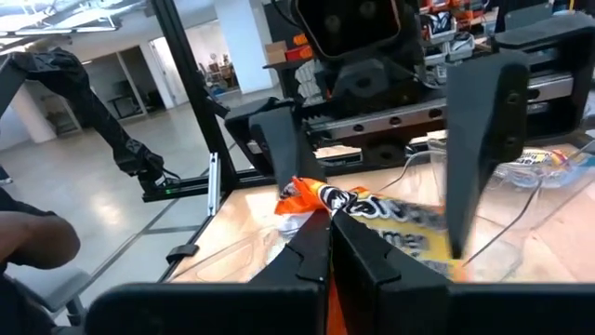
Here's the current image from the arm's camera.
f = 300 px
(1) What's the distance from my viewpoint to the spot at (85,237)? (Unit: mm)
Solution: 2921 mm
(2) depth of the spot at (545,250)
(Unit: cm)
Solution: 37.8 cm
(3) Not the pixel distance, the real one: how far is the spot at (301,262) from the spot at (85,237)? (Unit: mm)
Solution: 3603 mm
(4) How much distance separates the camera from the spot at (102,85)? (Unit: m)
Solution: 5.257 m
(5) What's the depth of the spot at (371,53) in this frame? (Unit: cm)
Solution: 16.1 cm
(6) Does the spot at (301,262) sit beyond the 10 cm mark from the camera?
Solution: nope
